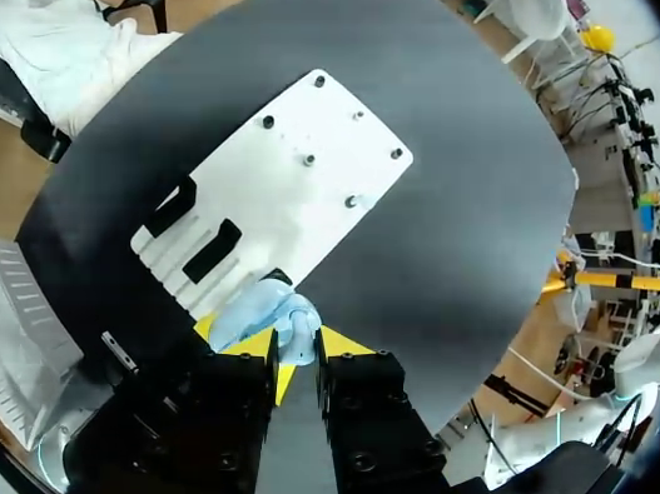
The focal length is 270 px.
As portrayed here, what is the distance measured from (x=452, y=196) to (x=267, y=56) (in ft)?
0.96

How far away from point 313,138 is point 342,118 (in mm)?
43

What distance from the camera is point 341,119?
272 mm

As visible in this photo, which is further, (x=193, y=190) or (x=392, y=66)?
(x=392, y=66)

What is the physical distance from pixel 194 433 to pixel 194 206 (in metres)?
0.23

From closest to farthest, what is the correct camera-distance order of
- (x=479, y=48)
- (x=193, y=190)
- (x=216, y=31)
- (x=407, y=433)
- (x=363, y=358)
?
(x=407, y=433) → (x=363, y=358) → (x=193, y=190) → (x=216, y=31) → (x=479, y=48)

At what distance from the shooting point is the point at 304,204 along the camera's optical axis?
0.26 m

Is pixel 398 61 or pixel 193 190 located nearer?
pixel 193 190

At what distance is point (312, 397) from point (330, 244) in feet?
0.58

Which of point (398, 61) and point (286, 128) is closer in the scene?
point (286, 128)

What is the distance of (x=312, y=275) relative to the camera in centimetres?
27.0

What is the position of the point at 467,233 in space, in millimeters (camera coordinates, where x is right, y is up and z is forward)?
(180, 16, 313)

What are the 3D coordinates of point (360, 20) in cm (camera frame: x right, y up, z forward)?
(5.5, 33.7, 28.8)

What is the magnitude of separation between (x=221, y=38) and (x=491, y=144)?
0.42 m

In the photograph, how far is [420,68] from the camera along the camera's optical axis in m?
0.30

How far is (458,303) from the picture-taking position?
0.31 meters

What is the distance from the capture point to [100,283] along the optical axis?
0.723 feet

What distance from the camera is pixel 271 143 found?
0.26m

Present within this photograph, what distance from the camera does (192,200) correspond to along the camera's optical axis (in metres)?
0.23

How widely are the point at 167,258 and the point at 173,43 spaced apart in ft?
0.97

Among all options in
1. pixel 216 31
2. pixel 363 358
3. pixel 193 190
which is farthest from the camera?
pixel 216 31

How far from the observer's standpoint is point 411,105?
29.9 centimetres

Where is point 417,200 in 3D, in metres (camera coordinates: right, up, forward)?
(0.103, 0.053, 0.297)
